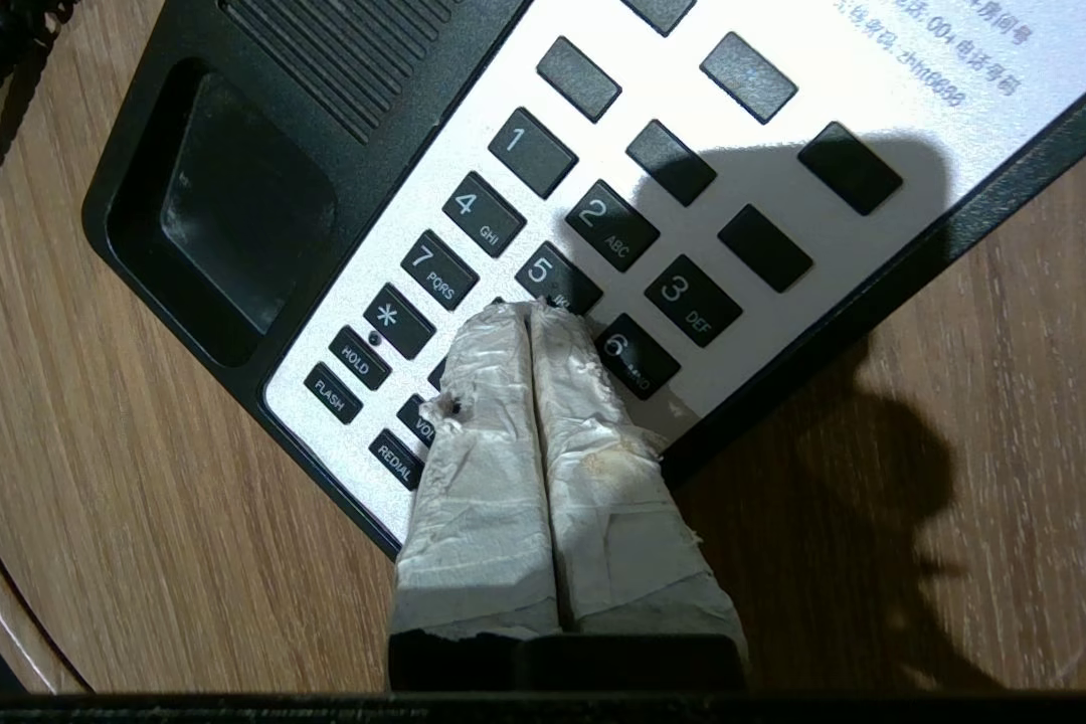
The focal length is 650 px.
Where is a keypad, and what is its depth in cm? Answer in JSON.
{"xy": [607, 226], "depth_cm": 12.2}
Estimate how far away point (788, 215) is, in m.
0.110
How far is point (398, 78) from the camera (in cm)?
12.8
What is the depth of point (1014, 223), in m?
0.129
